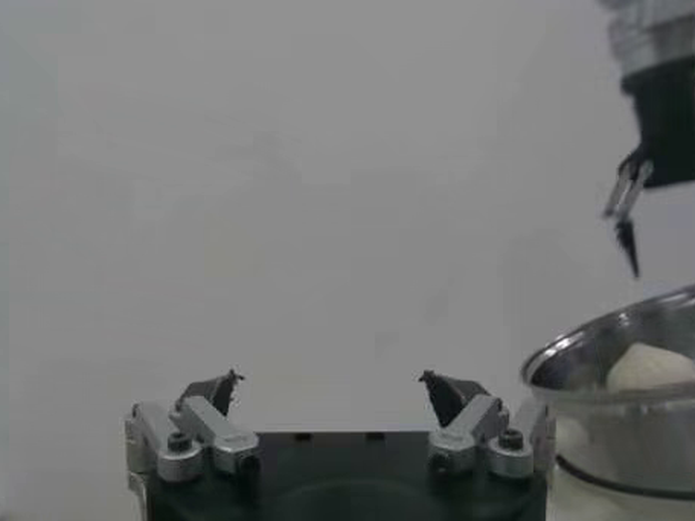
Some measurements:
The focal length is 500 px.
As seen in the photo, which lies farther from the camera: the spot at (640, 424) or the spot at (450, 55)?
The spot at (450, 55).

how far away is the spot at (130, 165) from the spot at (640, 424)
Approximately 60.0 cm.

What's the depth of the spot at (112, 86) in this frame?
Approximately 62.3 cm.

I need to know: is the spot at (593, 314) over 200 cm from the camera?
No.

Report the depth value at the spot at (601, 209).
Approximately 71.7 cm.

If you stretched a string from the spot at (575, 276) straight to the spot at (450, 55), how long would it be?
Approximately 34.4 cm.

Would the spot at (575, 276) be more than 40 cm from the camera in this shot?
Yes.

